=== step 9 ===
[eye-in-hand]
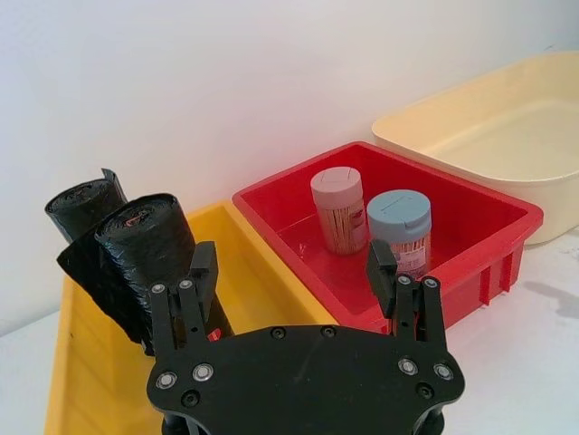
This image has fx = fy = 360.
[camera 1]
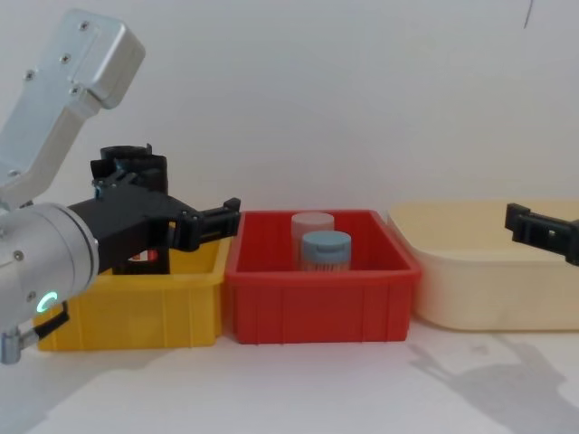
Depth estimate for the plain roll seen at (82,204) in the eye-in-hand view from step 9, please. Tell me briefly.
24.9cm from the camera.
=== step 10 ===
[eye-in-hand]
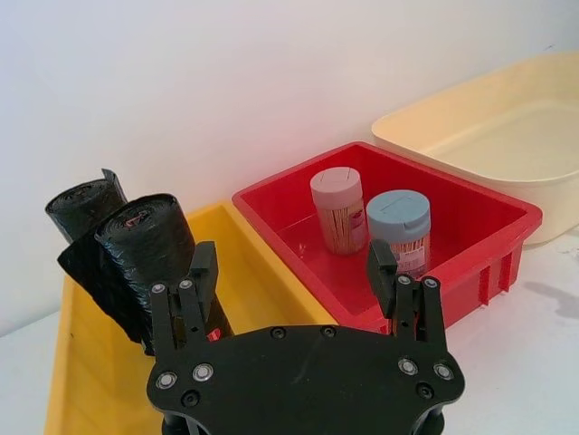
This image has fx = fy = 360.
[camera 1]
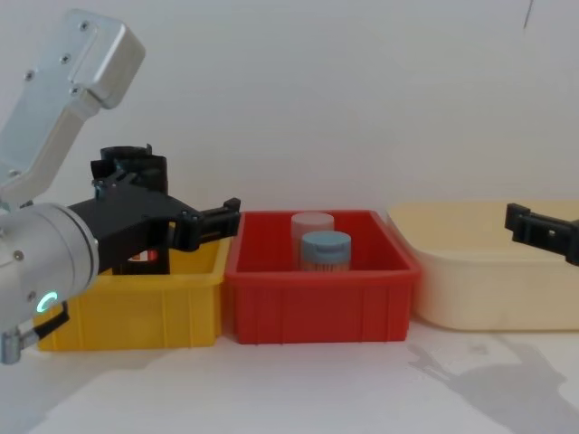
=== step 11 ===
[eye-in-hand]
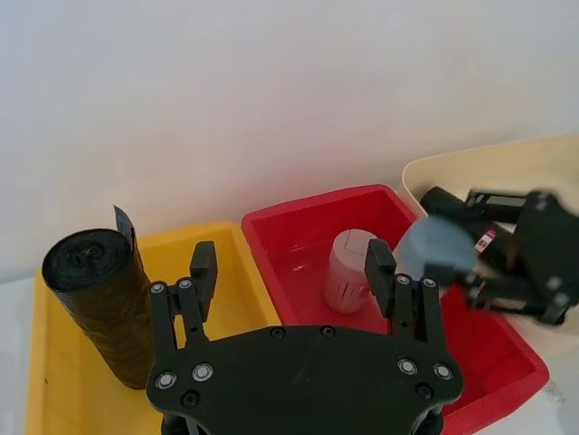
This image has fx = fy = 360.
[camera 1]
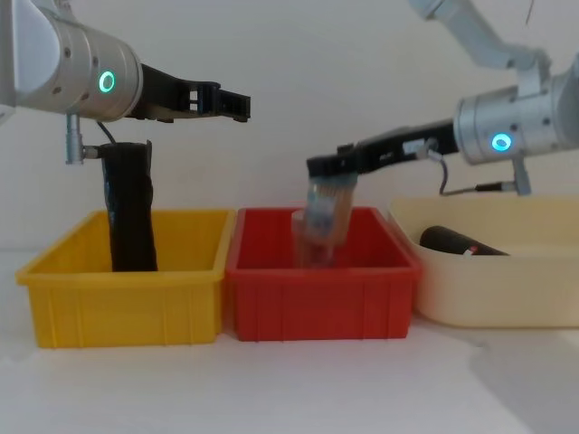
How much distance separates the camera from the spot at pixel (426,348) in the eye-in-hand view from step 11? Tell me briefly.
Depth: 10.9cm.
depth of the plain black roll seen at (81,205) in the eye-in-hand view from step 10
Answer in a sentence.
That's 24.9cm.
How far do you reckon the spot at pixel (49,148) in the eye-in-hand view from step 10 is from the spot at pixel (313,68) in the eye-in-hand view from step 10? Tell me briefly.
About 32.9cm, straight-line.
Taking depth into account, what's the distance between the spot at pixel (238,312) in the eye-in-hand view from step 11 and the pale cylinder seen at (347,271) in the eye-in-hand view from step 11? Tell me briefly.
approx 13.2cm
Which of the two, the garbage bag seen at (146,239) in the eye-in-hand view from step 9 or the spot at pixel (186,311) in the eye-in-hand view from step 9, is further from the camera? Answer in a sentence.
The garbage bag seen at (146,239) in the eye-in-hand view from step 9 is the more distant one.
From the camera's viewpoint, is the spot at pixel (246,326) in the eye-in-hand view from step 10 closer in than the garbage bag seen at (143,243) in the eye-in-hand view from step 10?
No.
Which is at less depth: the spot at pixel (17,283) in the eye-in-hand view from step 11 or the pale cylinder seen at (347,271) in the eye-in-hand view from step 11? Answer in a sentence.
The pale cylinder seen at (347,271) in the eye-in-hand view from step 11 is closer.
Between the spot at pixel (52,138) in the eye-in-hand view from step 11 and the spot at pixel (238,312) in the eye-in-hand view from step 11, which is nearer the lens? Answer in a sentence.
The closer one is the spot at pixel (52,138) in the eye-in-hand view from step 11.
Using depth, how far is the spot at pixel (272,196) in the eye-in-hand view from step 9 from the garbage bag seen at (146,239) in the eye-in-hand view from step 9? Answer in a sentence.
It's about 27.3cm.
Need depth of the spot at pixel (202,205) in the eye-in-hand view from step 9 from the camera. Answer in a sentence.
The camera is 47.3cm from the spot at pixel (202,205) in the eye-in-hand view from step 9.
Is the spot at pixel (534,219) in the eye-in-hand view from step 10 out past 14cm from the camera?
Yes.
